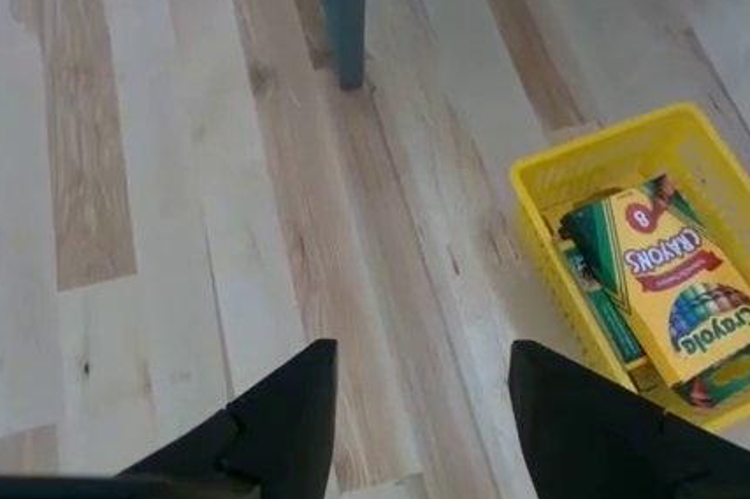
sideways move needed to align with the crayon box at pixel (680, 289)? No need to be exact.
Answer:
right 0.14 m
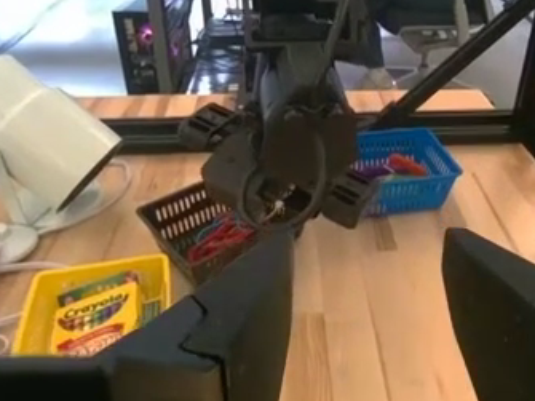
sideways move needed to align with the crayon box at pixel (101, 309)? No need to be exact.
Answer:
left 0.20 m
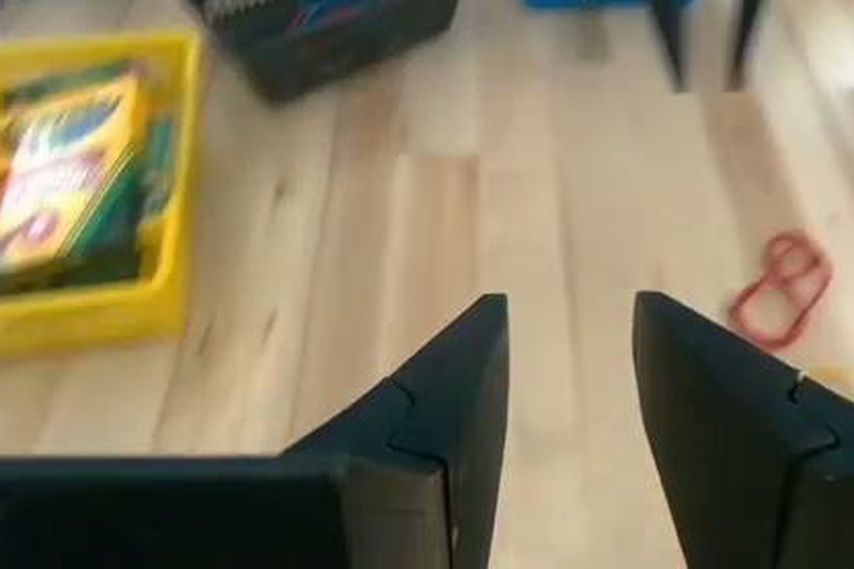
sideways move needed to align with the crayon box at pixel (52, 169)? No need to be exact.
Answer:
left 0.22 m
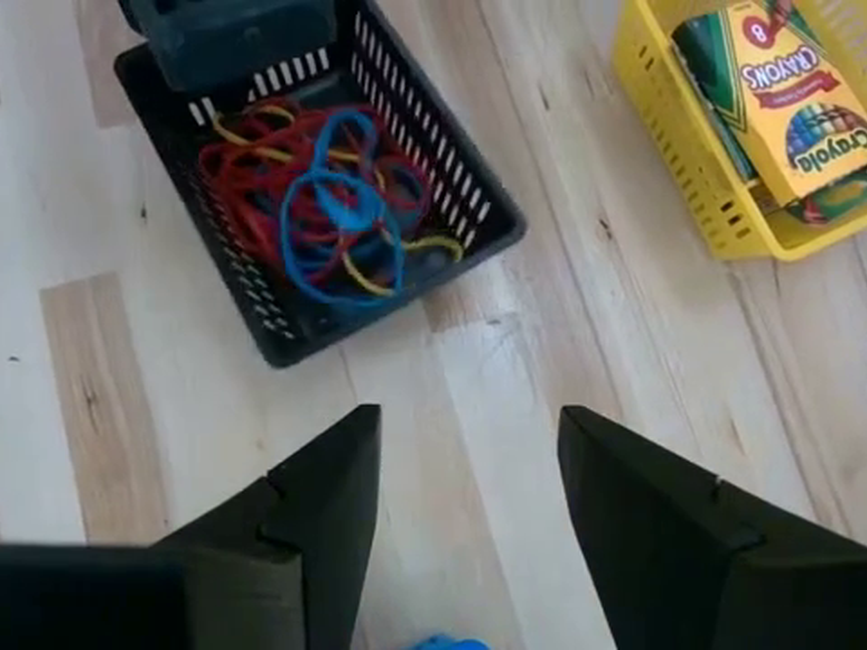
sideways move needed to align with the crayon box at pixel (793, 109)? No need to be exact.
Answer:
right 0.17 m
